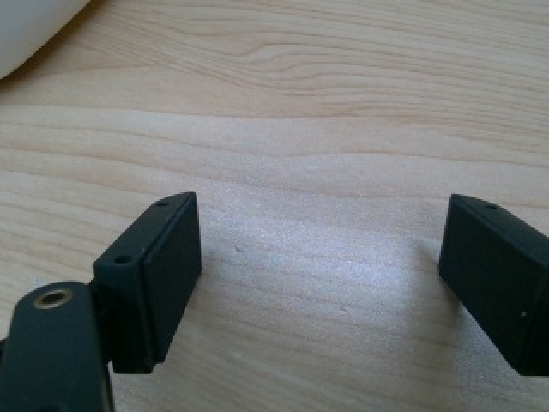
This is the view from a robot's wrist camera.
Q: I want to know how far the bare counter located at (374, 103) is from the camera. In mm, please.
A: It's 130 mm away.
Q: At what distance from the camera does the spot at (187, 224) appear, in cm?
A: Estimated at 8.5 cm.
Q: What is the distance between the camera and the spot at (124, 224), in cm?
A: About 11.4 cm from the camera.
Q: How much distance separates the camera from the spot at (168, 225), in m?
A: About 0.076 m from the camera.
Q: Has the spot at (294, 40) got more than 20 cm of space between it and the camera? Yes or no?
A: No
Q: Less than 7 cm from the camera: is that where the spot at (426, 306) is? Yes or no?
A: No
